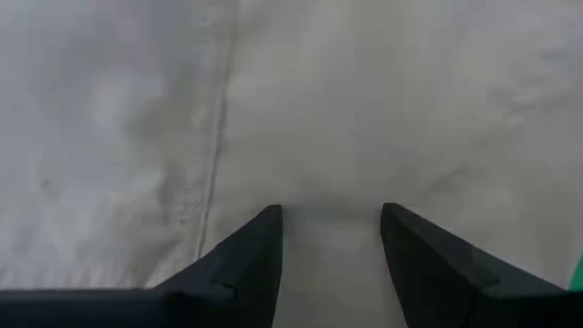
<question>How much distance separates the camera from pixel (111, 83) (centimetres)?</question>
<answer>11.9 cm</answer>
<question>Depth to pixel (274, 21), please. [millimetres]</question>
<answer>110 mm</answer>
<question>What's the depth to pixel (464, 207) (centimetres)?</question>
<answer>10.9 cm</answer>
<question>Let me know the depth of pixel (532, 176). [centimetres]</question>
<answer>10.6 cm</answer>
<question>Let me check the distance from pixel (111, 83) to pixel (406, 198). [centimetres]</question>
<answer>11.0 cm</answer>
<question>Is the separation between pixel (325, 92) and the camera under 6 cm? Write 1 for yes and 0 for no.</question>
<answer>0</answer>
